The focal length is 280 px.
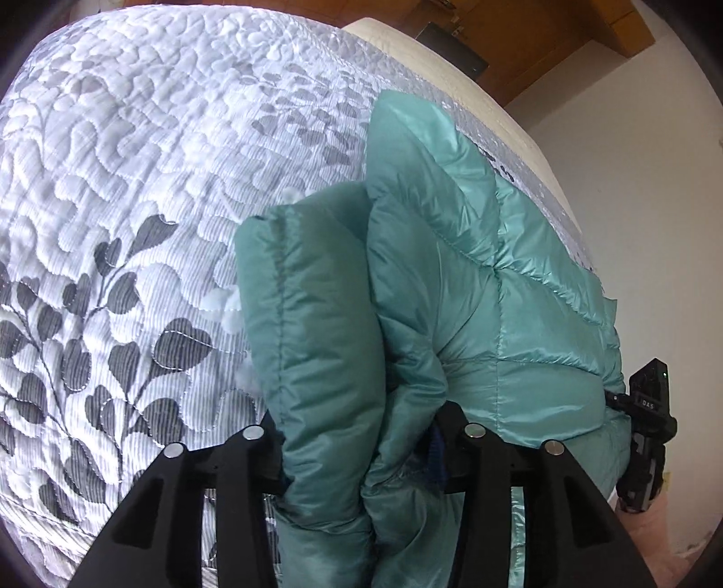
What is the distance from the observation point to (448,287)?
136 millimetres

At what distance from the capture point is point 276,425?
0.077 meters

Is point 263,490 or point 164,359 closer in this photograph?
point 263,490

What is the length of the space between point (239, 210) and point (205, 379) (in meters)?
0.088

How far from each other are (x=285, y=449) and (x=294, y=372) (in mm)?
24

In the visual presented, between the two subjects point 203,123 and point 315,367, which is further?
point 203,123

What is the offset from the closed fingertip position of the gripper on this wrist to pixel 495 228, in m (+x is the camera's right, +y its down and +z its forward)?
(0.083, -0.082, 0.021)

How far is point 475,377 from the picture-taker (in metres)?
0.139

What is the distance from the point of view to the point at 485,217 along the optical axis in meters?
0.147

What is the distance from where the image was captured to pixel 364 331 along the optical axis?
8.9cm

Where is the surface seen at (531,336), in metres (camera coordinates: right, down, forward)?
(0.106, 0.019, 0.149)

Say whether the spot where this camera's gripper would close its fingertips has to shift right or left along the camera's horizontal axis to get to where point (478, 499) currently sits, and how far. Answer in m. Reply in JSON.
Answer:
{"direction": "right", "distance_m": 0.028}

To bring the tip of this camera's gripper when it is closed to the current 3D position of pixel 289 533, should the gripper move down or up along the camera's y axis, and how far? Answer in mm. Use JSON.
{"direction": "down", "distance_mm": 43}

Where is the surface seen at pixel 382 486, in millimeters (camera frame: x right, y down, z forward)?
(7, 60, 78)

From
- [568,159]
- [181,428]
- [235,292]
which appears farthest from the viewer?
[568,159]

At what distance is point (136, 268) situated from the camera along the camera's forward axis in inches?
3.84

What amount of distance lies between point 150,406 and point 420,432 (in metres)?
0.106

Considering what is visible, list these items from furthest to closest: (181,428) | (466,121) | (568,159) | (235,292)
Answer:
(568,159) → (466,121) → (235,292) → (181,428)

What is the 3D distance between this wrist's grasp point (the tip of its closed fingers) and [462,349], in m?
0.056

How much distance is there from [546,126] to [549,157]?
0.327 metres

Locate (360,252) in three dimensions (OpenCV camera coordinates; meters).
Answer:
(0.000, -0.020, 0.105)

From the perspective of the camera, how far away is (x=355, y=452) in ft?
0.240

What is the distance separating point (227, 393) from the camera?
0.103 m

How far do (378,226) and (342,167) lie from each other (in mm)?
98

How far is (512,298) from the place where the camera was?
0.152 metres

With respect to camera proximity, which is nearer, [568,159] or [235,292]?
[235,292]

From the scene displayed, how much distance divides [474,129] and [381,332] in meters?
0.455
